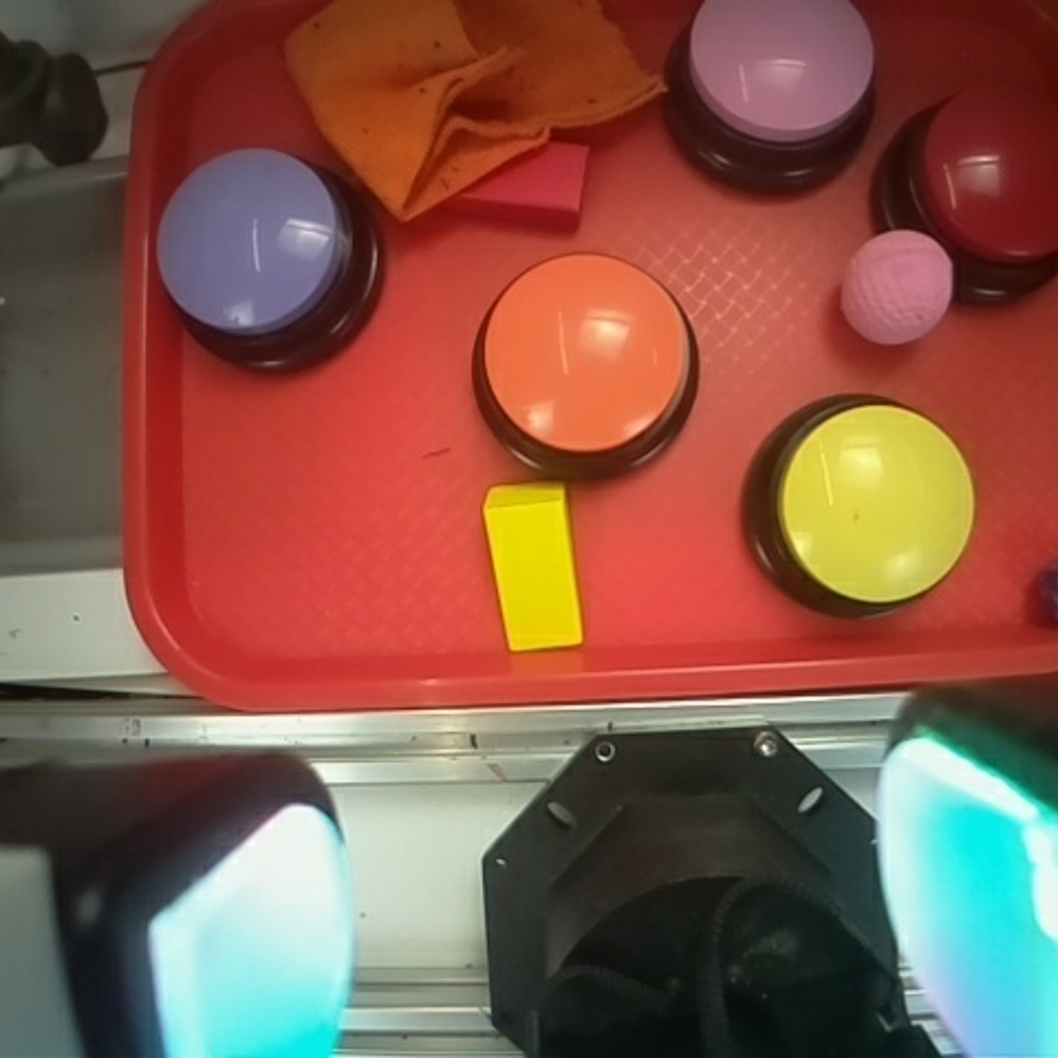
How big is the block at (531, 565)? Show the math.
Physical span ≈ 6.3 cm
Edges: (522, 485), (542, 649)
Span in pixels = sqrt((542 - 522)^2 + (649 - 485)^2) = 165 px
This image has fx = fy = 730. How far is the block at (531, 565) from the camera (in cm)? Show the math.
Depth = focal length * physical span / span in pixels = 730 * 6.3 / 165 = 27.9 cm
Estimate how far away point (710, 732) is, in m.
0.271
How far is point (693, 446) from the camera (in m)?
0.292
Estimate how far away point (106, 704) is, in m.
0.286
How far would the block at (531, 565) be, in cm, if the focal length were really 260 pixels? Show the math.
Depth = focal length * physical span / span in pixels = 260 * 6.3 / 165 = 9.9 cm
